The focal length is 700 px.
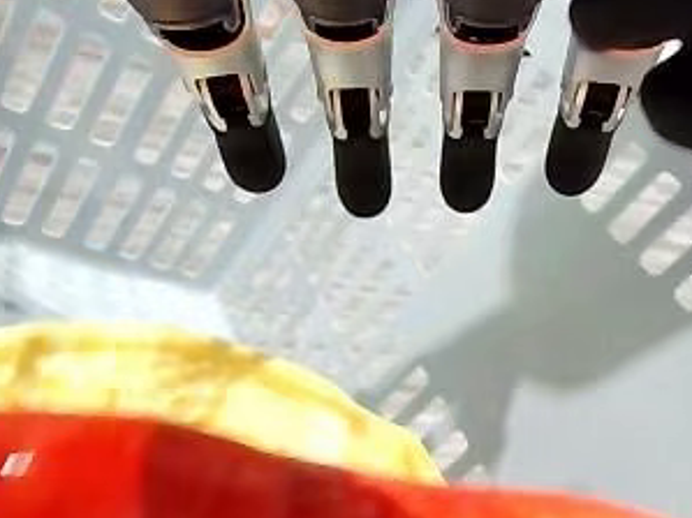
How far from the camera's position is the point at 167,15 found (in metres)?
0.133

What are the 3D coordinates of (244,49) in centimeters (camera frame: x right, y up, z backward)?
(-2.0, 4.1, -15.4)

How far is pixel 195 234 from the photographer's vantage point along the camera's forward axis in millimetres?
339

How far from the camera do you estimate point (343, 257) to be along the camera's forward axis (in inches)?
13.00

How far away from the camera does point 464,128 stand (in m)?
0.179

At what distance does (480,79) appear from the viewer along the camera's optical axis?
0.167 meters

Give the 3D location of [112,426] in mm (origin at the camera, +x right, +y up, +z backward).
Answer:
(-37, -27, -116)

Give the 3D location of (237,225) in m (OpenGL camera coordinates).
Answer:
(-0.049, 0.014, -0.338)

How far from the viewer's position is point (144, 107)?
11.63 inches

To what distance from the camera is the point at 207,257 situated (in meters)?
0.349

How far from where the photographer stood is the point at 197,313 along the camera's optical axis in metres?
0.344

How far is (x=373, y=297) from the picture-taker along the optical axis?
12.62 inches
